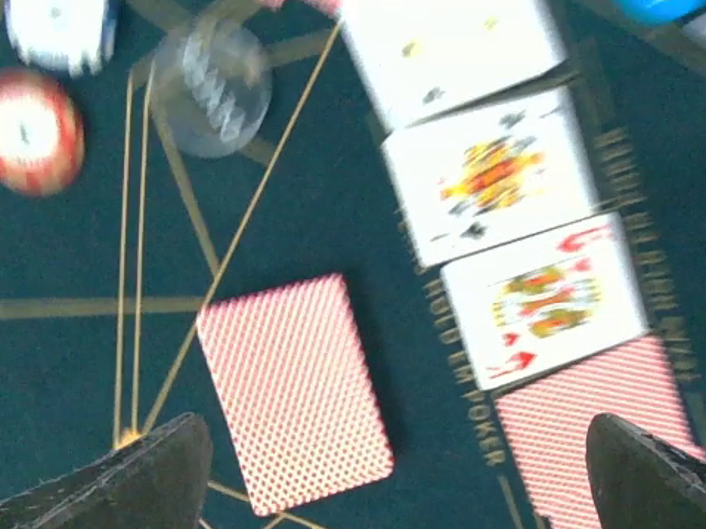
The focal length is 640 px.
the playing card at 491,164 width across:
65 mm
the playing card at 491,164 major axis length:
96 mm
